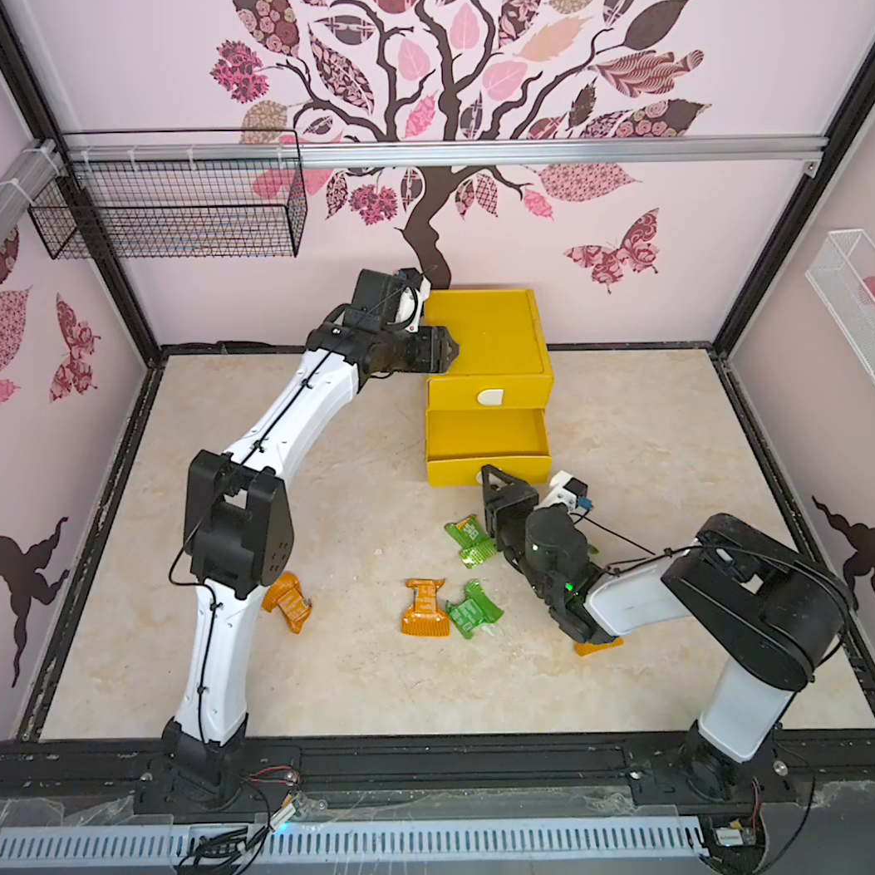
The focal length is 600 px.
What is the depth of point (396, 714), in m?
0.808
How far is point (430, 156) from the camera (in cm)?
95.1
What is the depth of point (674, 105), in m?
0.913
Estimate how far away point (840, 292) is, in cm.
92.1
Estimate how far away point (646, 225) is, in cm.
108.1
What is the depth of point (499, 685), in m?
0.827
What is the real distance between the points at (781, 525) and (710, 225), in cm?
53.3
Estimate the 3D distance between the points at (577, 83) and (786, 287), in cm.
54.8
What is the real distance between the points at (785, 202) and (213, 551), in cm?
106.2
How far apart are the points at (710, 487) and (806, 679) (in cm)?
60.6
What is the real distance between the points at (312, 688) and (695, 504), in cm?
66.7
